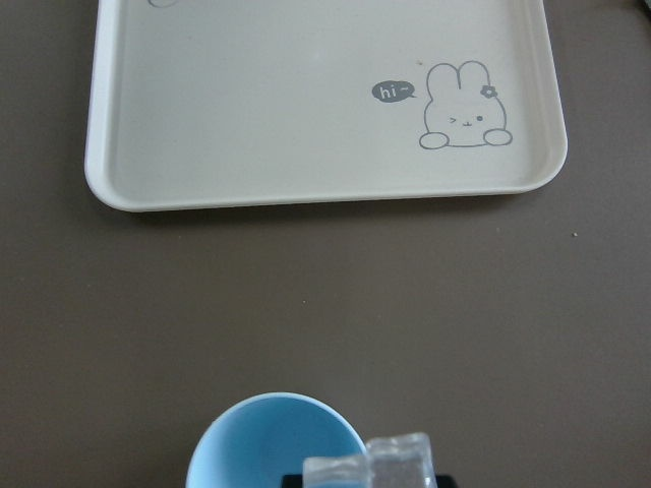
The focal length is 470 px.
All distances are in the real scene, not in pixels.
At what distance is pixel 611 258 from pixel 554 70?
13.1 centimetres

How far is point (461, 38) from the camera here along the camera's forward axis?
325 millimetres

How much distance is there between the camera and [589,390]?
0.27 m

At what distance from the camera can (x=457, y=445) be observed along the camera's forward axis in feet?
0.86

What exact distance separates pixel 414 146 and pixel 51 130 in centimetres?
25.2

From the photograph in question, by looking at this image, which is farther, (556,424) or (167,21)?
(167,21)

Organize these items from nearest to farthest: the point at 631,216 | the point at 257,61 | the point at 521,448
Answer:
the point at 521,448, the point at 631,216, the point at 257,61

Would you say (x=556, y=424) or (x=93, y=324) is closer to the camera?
(x=556, y=424)

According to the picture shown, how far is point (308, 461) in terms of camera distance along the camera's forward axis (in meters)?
0.13

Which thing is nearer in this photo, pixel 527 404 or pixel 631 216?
pixel 527 404

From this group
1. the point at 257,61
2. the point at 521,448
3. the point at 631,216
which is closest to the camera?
the point at 521,448

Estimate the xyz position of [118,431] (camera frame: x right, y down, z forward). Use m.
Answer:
(-0.123, 0.112, 0.277)

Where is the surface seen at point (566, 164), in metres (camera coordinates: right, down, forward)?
(0.152, -0.050, 0.300)

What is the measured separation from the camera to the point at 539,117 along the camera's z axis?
12.07 inches

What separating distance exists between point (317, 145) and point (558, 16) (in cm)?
19.2

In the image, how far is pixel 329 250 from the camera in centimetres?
29.6

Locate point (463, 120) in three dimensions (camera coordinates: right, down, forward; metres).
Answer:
(0.090, -0.080, 0.310)

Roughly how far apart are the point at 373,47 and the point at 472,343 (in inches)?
8.22

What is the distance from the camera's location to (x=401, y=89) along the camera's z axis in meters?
0.32

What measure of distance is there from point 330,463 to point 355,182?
201 mm

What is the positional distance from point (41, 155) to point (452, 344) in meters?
0.30

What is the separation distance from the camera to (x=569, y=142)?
0.30 meters

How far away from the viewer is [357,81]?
0.32 metres
